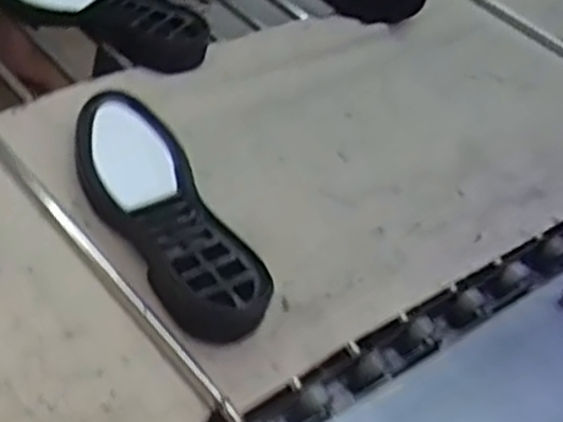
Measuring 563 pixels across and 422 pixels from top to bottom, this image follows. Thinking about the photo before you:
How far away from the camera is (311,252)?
0.66m

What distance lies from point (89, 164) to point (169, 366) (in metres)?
0.19

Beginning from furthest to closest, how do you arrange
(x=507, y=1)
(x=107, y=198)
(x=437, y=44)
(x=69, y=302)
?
(x=507, y=1)
(x=437, y=44)
(x=107, y=198)
(x=69, y=302)

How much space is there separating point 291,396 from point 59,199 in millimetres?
238

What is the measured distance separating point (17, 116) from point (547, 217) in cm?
46.8

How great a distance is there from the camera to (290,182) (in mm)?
706

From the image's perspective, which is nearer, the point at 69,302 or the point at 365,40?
the point at 69,302

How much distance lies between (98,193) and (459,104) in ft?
1.35

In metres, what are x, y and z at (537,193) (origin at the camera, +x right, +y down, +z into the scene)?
(0.216, -0.013, 0.789)

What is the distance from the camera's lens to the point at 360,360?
60.3 cm

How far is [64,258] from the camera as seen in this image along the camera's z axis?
22.91 inches

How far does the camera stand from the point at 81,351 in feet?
1.75

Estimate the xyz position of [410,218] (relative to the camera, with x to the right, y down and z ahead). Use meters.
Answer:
(0.102, 0.007, 0.721)

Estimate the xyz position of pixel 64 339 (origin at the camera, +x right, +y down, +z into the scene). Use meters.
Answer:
(-0.150, 0.090, 0.534)

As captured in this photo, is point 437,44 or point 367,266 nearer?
point 367,266

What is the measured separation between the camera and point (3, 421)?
0.48 m

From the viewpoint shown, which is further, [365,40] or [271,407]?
[365,40]

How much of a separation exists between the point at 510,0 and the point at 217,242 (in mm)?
604

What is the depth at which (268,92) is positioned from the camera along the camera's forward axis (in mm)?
761

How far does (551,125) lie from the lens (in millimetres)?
863

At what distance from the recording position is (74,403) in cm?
50.6

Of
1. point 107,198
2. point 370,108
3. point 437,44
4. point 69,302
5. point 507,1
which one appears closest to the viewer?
point 69,302

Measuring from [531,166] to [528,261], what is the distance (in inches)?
4.61
